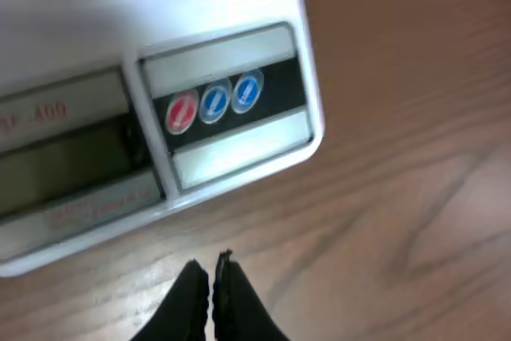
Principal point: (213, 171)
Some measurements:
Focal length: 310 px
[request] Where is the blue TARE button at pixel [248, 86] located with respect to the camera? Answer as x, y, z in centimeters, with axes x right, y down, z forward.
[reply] [1.4, -3.5, 12.8]
